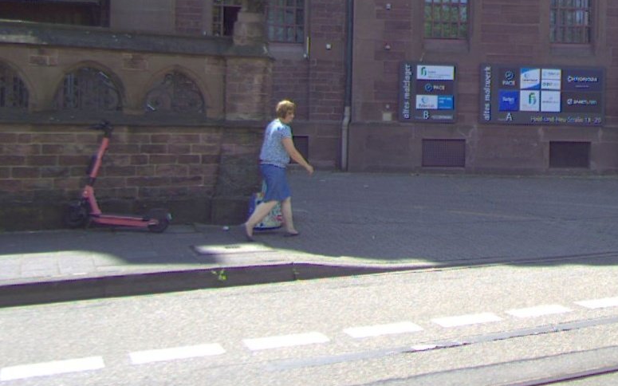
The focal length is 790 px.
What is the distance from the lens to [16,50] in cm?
972

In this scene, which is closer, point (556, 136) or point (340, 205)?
point (340, 205)

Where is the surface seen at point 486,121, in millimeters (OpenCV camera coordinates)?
(4113, -1574, 17939)

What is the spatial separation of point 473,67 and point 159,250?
1115 cm

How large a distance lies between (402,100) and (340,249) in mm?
9781

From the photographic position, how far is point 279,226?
9.70 m

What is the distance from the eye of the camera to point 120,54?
1004 cm

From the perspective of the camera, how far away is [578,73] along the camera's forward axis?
57.5 ft

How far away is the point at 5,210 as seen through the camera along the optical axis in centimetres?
979

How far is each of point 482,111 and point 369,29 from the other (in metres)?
3.18

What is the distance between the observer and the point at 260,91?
34.2 feet

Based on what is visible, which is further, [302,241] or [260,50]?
[260,50]

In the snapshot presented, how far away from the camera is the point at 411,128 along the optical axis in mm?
18149

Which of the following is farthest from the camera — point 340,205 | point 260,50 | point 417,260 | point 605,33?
point 605,33

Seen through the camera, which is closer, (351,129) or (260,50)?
(260,50)

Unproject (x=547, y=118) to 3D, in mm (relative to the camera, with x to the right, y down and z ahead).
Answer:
(5552, -1640, 17766)

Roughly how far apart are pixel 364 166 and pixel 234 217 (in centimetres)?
883

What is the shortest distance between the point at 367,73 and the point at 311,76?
4.28 feet

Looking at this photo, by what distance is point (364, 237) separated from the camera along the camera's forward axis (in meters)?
9.55

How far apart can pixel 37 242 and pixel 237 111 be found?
2715 mm

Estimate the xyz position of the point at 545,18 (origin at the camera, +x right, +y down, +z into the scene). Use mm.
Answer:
(5510, -3940, 17737)

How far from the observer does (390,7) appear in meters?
18.0

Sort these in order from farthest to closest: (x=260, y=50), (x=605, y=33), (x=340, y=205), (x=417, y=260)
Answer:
(x=605, y=33) > (x=340, y=205) > (x=260, y=50) > (x=417, y=260)
